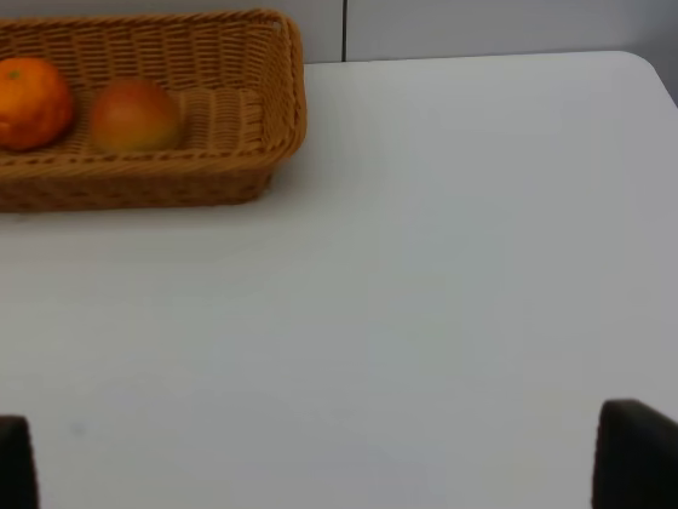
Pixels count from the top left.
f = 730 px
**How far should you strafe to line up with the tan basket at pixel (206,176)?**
5.7 centimetres left, roughly.

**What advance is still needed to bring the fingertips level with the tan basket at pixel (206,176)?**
Something like 36.8 centimetres.

